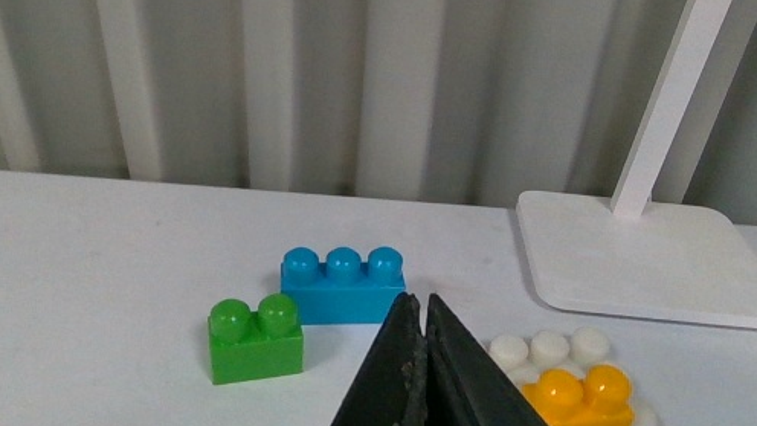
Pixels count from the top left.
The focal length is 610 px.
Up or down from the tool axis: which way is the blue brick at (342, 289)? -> down
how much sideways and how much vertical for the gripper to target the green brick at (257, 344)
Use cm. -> left by 7.5 cm and down by 22.7 cm
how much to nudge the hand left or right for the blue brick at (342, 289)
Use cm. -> left by 1.7 cm
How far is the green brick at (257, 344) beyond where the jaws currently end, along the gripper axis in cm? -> 23.3 cm
